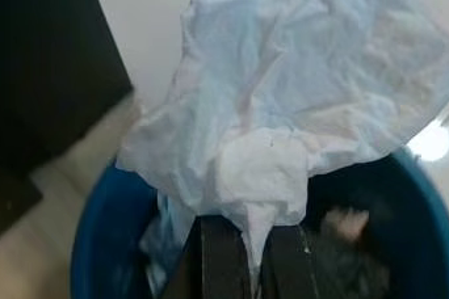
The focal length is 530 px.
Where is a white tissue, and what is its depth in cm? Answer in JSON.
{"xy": [311, 74], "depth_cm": 11.2}
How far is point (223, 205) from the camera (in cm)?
9.2
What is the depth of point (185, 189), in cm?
10.0
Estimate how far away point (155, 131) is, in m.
0.106
